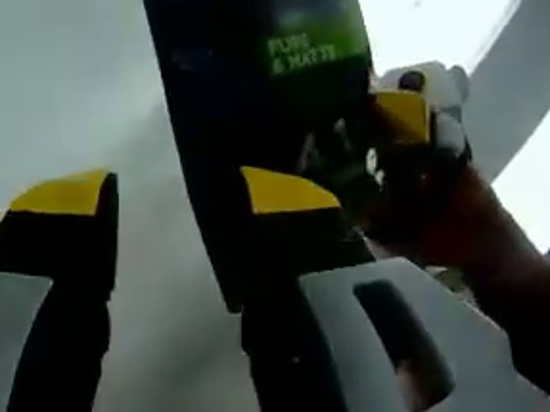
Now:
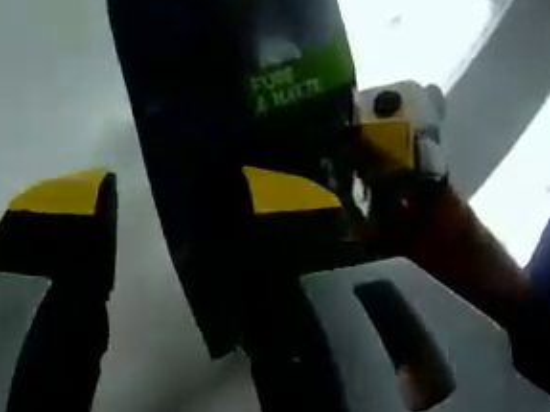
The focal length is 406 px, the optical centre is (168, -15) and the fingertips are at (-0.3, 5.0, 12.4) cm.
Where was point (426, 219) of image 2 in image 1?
[444, 199]
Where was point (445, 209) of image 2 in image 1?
[464, 190]
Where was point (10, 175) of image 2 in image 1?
[32, 170]
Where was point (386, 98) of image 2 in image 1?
[410, 77]
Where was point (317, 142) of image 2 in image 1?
[333, 111]
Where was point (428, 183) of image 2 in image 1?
[446, 158]
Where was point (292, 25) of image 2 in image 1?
out of view
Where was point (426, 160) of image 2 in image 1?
[443, 136]
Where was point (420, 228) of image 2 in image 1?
[437, 209]
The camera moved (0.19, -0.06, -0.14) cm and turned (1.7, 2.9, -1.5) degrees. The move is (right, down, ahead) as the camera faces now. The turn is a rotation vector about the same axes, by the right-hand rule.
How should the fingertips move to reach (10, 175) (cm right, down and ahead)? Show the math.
In image 1: (32, 170)
Lens distortion: too large to triangulate
Estimated depth ≈ 14.7 cm
Right of the camera ≈ -6.6 cm
Down from the camera ≈ 7.9 cm
Offset = (right, down, depth) − fingertips = (-6.6, 7.9, 14.7) − (-0.3, 5.0, 12.4) = (-6.3, 2.9, 2.3) cm
Between the fingers? no
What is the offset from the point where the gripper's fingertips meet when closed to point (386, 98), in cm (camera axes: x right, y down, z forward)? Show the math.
In image 1: (410, 77)
Lens distortion: too large to triangulate
Estimated depth ≈ 26.9 cm
Right of the camera ≈ 16.6 cm
Down from the camera ≈ 8.6 cm
Offset = (right, down, depth) − fingertips = (16.6, 8.6, 26.9) − (-0.3, 5.0, 12.4) = (16.9, 3.6, 14.5) cm
Between the fingers? no
